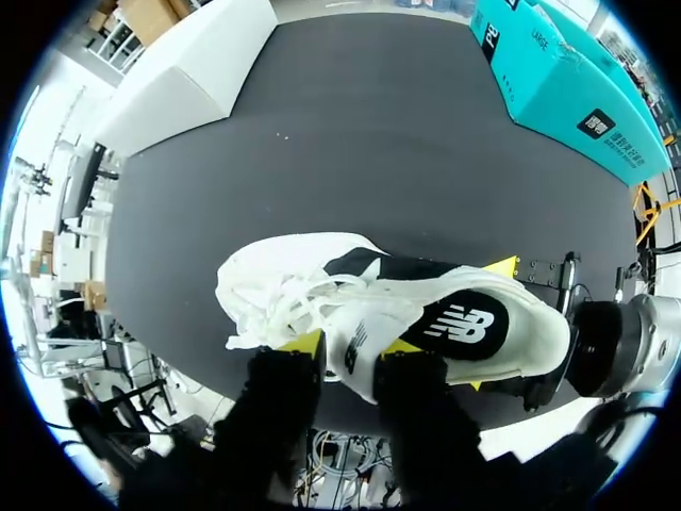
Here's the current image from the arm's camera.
> distance camera point (332, 229)
~22.3 centimeters
> distance camera point (293, 253)
~18.0 centimeters
> Which sits in front relative to the camera, point (230, 128) or point (416, 162)?
point (416, 162)
> I want to know how far point (230, 128) is from point (364, 81).
~19.9 centimeters
> Quick check: how far is point (416, 162) from point (158, 212)?
~39.2 centimeters
> For this image, is point (364, 81) less than 44 centimeters away from the camera?
yep
> Distance from camera to point (235, 148): does it exceed 17 centimeters?
yep
